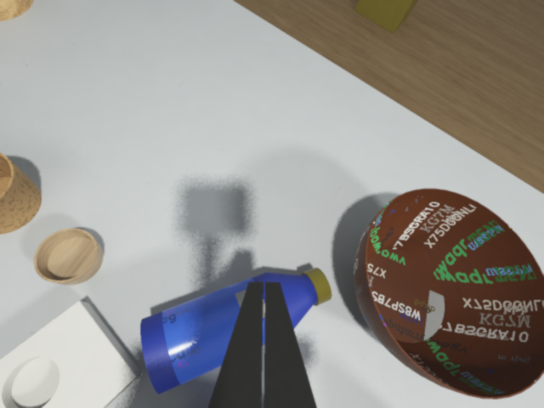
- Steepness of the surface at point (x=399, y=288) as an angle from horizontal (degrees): 0
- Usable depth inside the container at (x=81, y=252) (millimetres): 15
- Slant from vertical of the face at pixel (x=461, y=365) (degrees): 26
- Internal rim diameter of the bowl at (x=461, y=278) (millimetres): 150
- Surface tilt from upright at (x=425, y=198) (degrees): 9
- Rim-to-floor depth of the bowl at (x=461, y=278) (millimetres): 76
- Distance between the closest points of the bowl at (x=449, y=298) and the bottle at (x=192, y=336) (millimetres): 19
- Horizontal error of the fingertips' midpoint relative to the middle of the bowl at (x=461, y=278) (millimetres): 158
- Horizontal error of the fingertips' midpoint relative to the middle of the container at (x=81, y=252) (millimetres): 152
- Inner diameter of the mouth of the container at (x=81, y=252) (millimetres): 42
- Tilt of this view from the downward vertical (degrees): 27
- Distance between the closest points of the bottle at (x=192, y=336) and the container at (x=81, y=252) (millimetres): 62
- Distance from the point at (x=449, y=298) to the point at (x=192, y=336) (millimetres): 247
